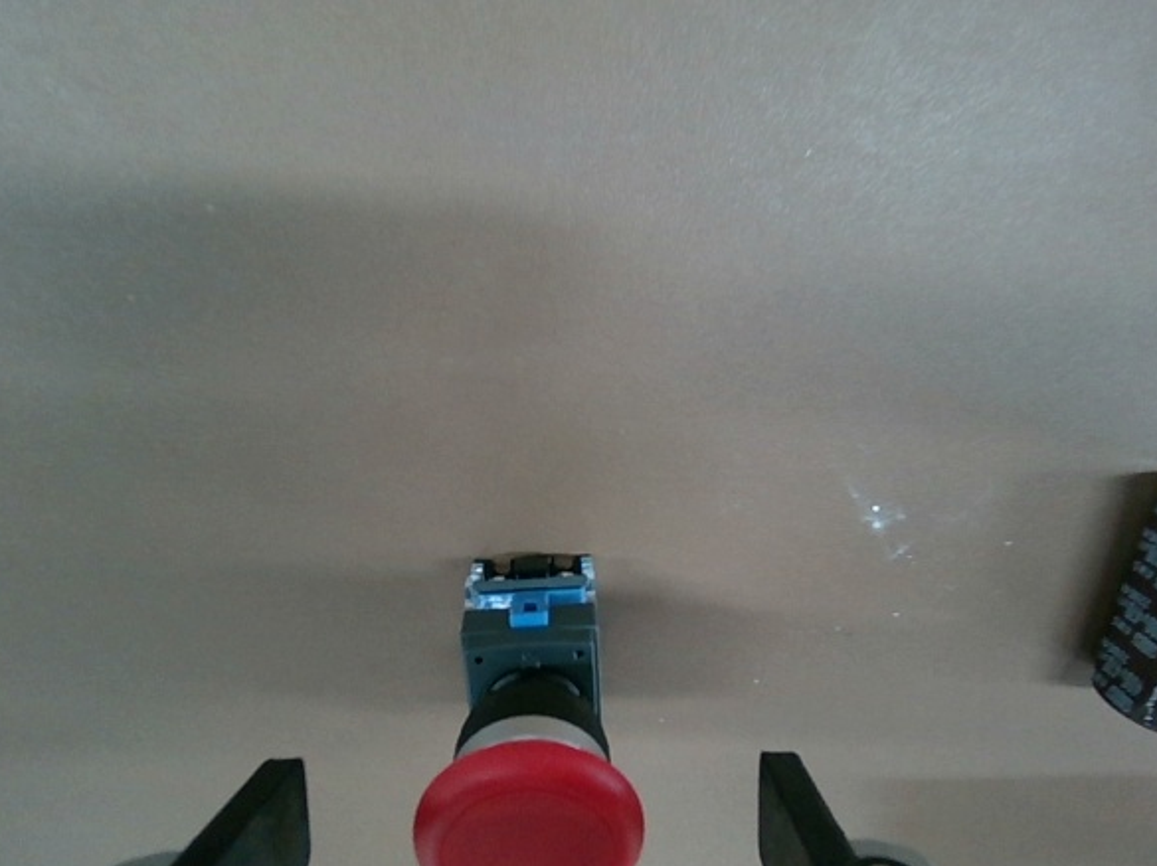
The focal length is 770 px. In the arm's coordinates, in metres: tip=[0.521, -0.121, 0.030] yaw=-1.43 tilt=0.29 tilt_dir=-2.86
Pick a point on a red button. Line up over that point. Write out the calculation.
Red button: pixel (529, 829)
Going straight down, the gripper lands at: (537, 772)
Gap right in the image ~ 0.000 m
Gap up in the image ~ 0.021 m (as if seen from straight overhead; perspective puts the point's pixel below the landing spot)
Image right, in the arm's axes = (cos(yaw), sin(yaw)) = (cos(-1.43), sin(-1.43)) = (0.140, -0.990)
Image up, in the arm's axes = (-sin(yaw), cos(yaw)) = (0.990, 0.140)
Move = gap right * image right + gap up * image up = 0.000 * (0.140, -0.990) + 0.021 * (0.990, 0.140) = (0.021, 0.003) m
New position = tip + move = (0.521, -0.121) + (0.021, 0.003) = (0.542, -0.118) m
Length of the move = sqrt(0.021**2 + 0.003**2) = 0.021 m
Lined up before moving (within 0.02 m)? 0.021 >= 0.02, so no
